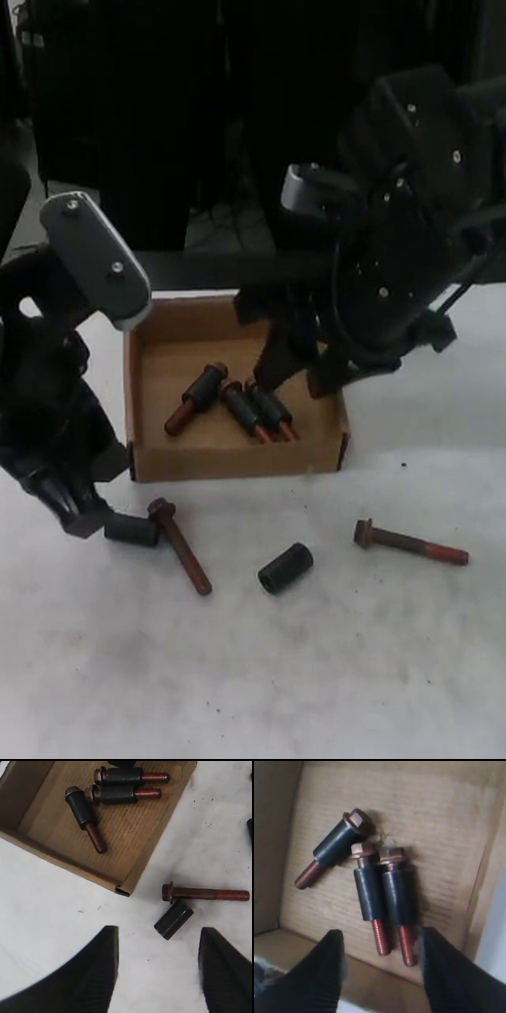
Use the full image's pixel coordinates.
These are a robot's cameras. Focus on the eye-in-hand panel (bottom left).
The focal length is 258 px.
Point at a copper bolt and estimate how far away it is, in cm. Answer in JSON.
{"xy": [204, 893], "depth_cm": 22.6}
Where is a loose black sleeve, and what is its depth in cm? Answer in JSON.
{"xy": [172, 919], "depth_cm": 22.0}
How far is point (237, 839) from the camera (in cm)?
23.9
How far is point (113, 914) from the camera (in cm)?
24.7
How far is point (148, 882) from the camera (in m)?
0.247
